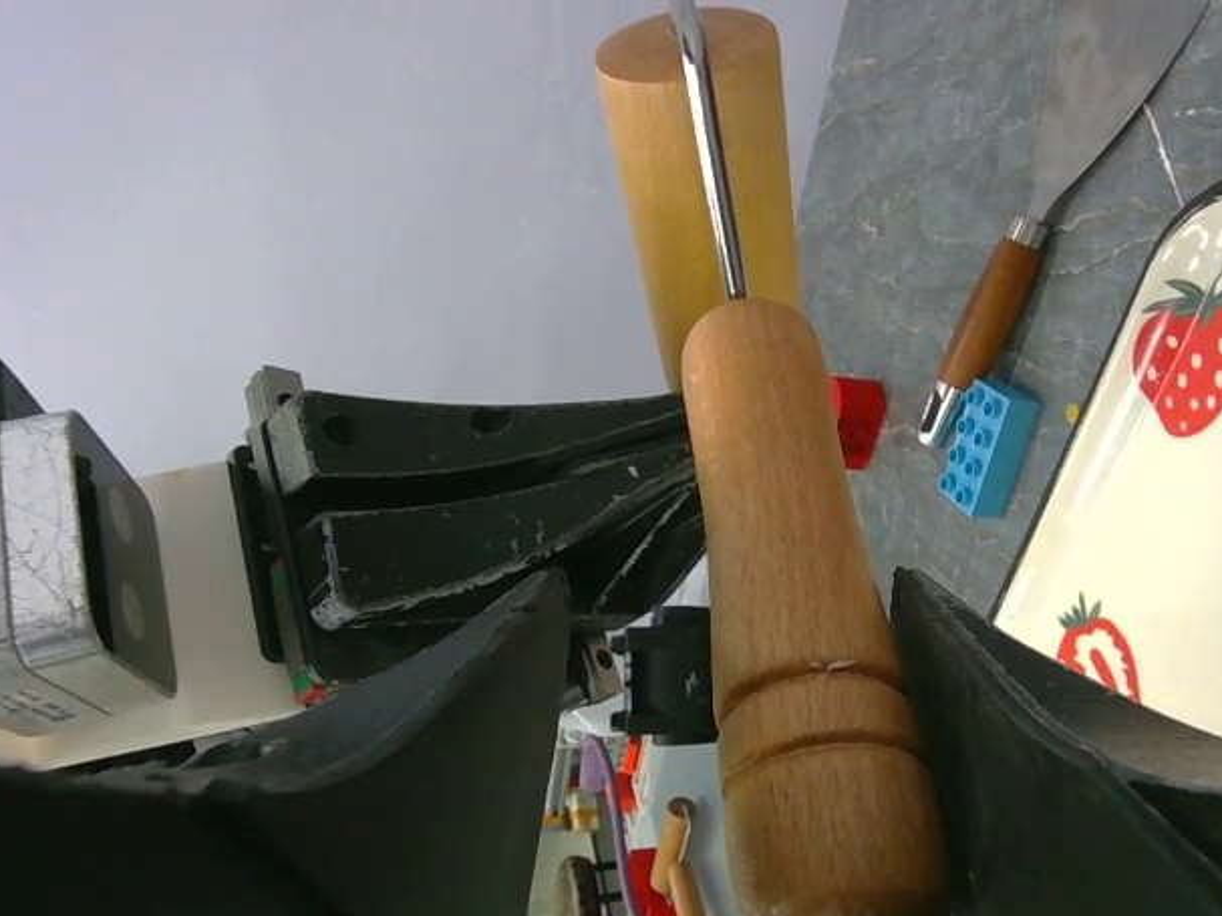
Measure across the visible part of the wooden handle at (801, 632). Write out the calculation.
Physical size ≈ 2.6 cm
Opposite edges: (710, 644), (886, 621)
Size in pixels = √((886 − 710)² + (644 − 621)²) = 177 px
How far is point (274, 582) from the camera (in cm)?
18.0
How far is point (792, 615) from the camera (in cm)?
12.3
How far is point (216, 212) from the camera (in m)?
0.64
